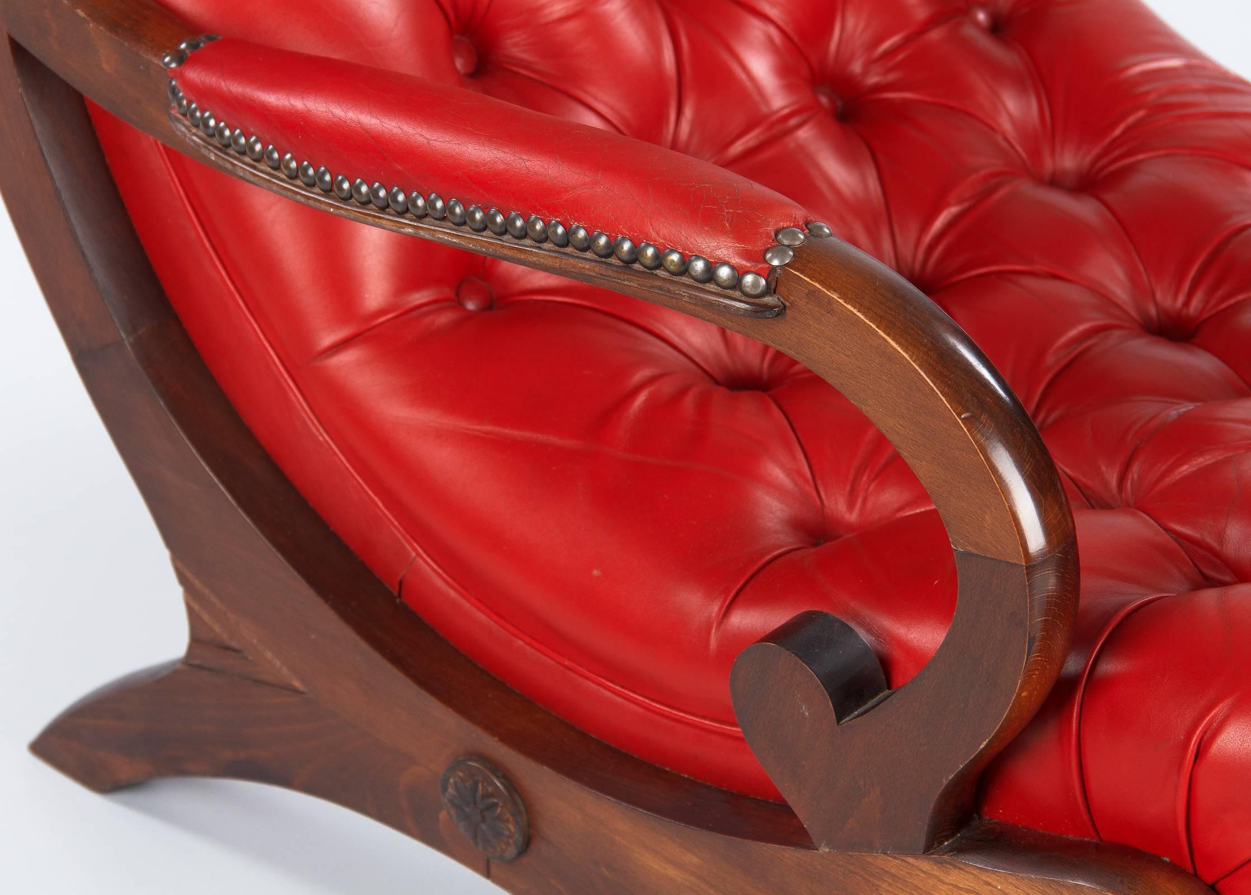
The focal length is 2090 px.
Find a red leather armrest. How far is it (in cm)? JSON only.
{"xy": [485, 154], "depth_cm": 83.0}
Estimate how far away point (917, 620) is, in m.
0.849
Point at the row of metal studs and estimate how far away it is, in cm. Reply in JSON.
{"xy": [477, 214], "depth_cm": 83.3}
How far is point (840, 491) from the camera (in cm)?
96.7
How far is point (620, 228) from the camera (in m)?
0.801
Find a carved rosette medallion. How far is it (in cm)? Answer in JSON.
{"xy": [485, 808], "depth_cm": 101.4}
